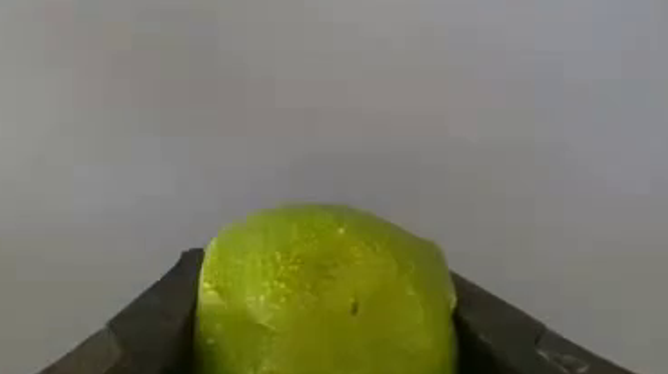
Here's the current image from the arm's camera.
1. Compare the surface at (6, 65) with the surface at (553, 310): which one is closer to the camera? Reply in plain English.
The surface at (6, 65), it seems.
2. Range to the surface at (137, 356)? Reply in plain English.
The depth is 6.5 centimeters.
3. The surface at (485, 124) and the surface at (397, 342): which of them is farther from the lens? Reply in plain English.
It would be the surface at (485, 124).
